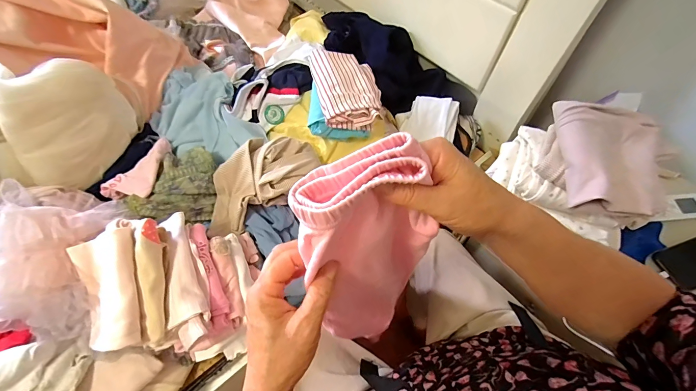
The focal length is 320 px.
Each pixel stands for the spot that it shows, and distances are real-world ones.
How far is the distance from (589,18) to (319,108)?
534 mm

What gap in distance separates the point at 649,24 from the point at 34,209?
1713 millimetres

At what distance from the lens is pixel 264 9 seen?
992 mm

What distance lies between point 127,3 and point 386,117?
90.9 cm

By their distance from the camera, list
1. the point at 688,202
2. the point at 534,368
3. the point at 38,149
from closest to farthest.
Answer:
the point at 534,368 < the point at 38,149 < the point at 688,202

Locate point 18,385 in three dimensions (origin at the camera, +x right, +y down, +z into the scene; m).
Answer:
(-0.505, 0.291, 0.493)

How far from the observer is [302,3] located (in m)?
1.158

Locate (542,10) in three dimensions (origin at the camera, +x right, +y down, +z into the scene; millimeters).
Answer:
(376, -358, 622)

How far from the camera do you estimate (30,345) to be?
0.499 m

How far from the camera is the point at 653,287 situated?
0.290 metres

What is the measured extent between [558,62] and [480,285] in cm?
48.7

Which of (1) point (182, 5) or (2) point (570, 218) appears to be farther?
(1) point (182, 5)

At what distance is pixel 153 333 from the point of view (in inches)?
19.70

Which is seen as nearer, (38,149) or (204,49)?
(38,149)

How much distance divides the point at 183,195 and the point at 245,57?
48.2cm

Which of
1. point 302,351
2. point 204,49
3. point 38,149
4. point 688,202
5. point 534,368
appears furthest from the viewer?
point 204,49

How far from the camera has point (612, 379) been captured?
25.9cm

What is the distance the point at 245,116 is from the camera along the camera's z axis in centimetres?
75.8

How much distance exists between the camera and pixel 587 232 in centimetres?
58.3

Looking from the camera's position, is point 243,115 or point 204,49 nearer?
point 243,115

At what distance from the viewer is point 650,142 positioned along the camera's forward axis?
1.702 ft

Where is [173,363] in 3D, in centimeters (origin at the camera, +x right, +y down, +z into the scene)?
(-32.4, 31.2, 59.8)

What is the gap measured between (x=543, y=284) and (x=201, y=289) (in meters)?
0.501
